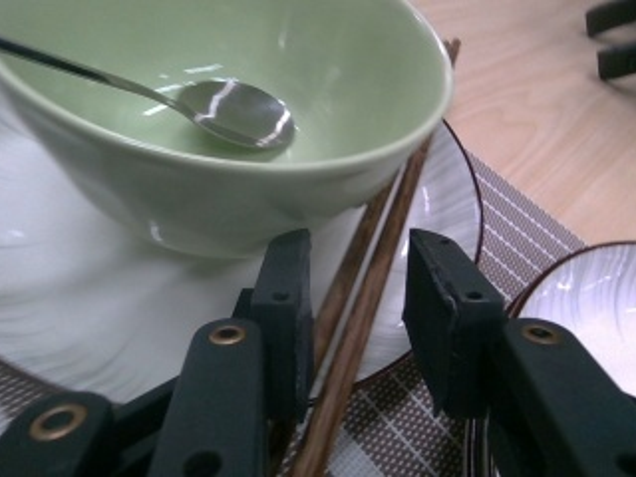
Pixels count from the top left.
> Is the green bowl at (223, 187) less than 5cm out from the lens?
No
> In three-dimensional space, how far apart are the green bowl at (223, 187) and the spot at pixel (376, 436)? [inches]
3.6in
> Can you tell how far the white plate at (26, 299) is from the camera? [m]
0.122m
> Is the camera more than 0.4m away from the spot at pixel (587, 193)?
No
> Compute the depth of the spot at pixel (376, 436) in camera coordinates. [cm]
13.0cm
